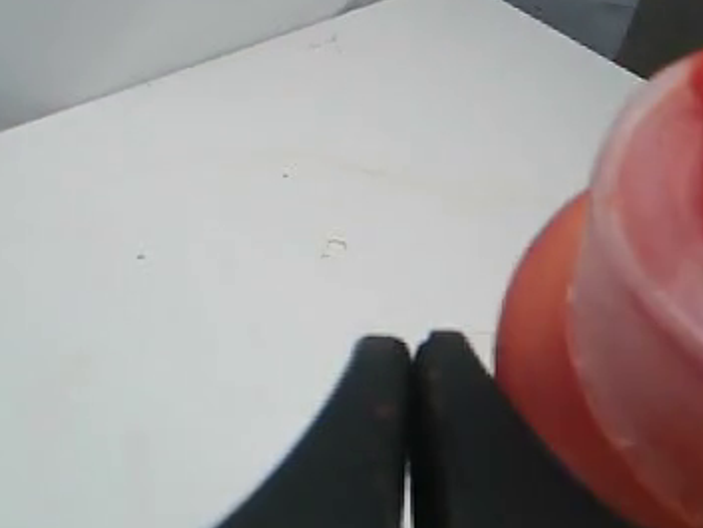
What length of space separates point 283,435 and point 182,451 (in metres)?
0.032

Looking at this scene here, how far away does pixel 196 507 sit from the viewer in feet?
0.962

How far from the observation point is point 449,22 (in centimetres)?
56.0

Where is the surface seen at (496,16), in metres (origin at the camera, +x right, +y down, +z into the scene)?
(0.088, -0.150, 0.581)

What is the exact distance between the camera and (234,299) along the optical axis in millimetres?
357

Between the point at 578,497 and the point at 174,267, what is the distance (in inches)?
11.52

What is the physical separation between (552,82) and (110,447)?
333 millimetres

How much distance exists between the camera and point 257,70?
1.551ft

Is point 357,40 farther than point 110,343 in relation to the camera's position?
Yes

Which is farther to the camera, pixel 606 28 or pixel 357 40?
pixel 606 28

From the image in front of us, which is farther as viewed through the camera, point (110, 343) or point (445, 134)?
point (445, 134)

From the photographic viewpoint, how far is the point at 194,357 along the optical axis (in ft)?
1.093

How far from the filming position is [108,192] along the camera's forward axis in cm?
38.4

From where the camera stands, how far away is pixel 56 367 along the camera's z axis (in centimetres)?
31.9

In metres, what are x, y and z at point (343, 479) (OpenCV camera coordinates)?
(-0.001, 0.019, 0.087)

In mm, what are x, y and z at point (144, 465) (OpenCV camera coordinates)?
(-60, 59, 300)

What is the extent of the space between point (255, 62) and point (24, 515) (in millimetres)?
260

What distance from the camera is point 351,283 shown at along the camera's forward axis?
376mm

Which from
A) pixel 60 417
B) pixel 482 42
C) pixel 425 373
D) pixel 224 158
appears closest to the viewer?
pixel 425 373

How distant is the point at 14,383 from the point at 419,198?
0.613ft

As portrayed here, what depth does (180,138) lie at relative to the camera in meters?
0.419

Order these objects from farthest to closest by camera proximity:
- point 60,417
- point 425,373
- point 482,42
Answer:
point 482,42, point 60,417, point 425,373
